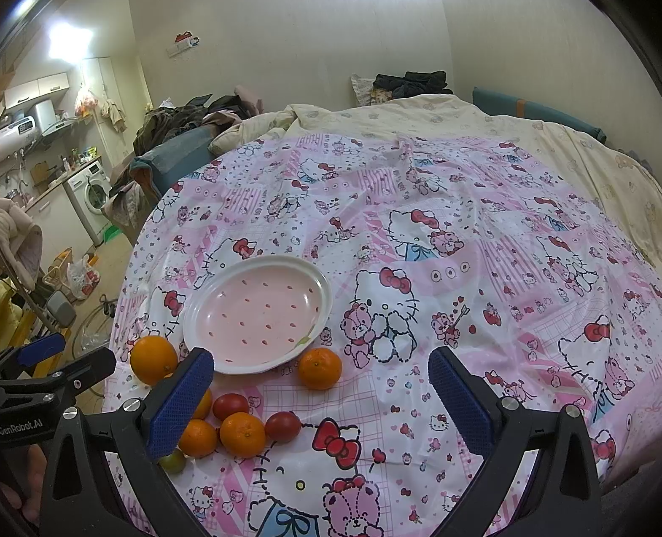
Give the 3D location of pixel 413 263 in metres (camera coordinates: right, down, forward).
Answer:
(0.113, -0.007, 0.347)

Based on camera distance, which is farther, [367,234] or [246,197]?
[246,197]

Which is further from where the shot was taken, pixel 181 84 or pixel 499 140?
pixel 181 84

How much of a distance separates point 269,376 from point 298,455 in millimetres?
95

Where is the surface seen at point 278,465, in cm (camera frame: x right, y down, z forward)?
(-4.5, 17.2, 17.5)

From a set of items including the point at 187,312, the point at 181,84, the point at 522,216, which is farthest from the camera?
the point at 181,84

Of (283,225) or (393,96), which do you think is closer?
(283,225)

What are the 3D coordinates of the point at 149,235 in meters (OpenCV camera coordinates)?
(-0.385, -0.074, 0.453)

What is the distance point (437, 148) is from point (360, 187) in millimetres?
337

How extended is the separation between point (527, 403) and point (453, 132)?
995 millimetres

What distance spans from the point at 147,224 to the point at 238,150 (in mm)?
362

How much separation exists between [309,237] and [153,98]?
1.699 m

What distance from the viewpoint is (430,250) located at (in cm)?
36.8

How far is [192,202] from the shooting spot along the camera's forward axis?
20.68 inches

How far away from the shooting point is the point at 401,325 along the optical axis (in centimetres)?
27.7

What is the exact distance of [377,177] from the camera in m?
0.543

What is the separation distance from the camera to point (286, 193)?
525 millimetres

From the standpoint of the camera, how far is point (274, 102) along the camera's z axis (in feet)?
4.359

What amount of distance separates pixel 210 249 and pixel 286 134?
57.5 centimetres

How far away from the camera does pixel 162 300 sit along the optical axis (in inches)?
13.06

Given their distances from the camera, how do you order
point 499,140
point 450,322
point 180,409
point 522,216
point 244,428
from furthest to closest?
1. point 499,140
2. point 522,216
3. point 450,322
4. point 244,428
5. point 180,409

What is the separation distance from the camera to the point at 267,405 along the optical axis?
233mm

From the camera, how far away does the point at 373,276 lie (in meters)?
0.336
